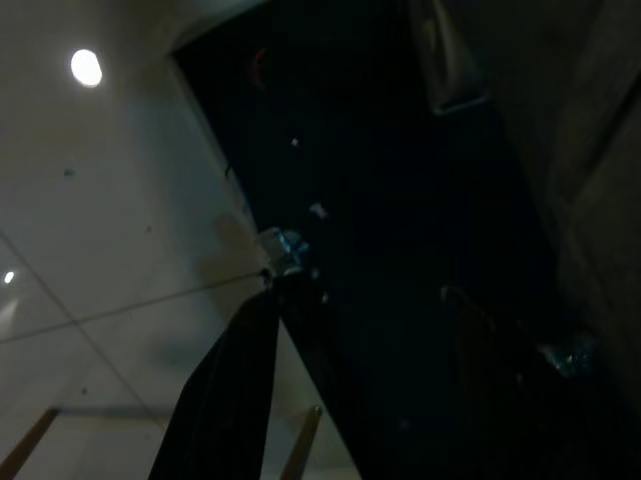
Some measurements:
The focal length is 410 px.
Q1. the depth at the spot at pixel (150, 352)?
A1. I'd say 0.941 m.

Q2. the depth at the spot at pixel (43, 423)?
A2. I'd say 1.040 m.

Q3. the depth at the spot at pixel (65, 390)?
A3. I'd say 0.971 m.

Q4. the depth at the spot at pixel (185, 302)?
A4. I'd say 0.889 m.

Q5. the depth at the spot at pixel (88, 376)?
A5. I'd say 0.958 m.

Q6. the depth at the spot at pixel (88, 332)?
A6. I'd say 0.907 m.

